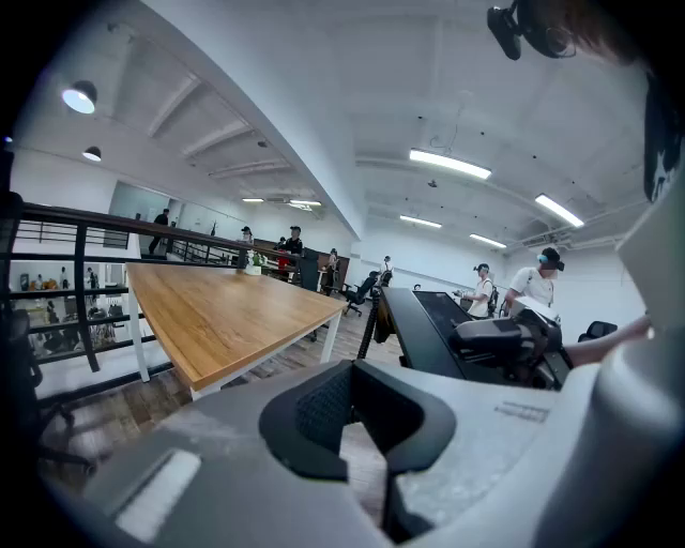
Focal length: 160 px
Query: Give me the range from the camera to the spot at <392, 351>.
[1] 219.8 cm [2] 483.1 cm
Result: 1
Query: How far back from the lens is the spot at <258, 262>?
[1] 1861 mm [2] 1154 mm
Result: 2
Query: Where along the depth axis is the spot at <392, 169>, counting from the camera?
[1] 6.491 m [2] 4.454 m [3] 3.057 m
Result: 3
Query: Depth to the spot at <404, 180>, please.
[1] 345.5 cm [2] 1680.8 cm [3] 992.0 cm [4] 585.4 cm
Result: 1
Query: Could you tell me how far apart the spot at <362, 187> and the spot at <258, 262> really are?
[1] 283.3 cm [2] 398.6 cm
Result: 2
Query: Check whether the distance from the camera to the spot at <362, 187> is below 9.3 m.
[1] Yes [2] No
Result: 1
